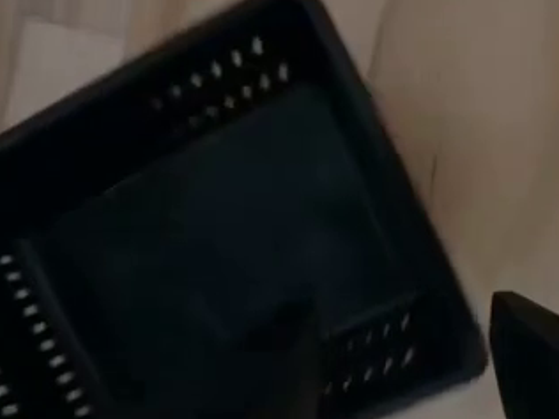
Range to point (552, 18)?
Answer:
Approx. 18.9 centimeters
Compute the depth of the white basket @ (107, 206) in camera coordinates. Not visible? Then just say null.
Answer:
null
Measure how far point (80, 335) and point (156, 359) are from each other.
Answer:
Approx. 3.3 centimeters
